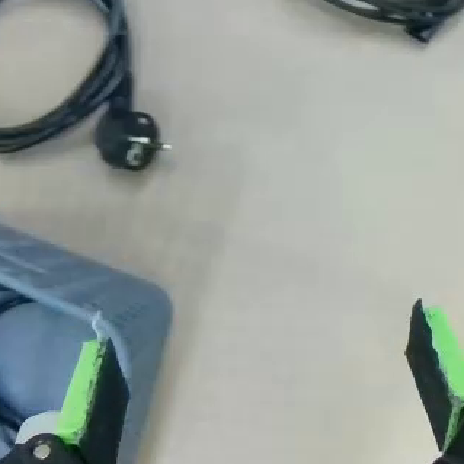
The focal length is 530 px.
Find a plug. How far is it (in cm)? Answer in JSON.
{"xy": [128, 143], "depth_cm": 31.5}
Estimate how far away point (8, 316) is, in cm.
35.2
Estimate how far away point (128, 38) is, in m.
0.339
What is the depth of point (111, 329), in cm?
22.1
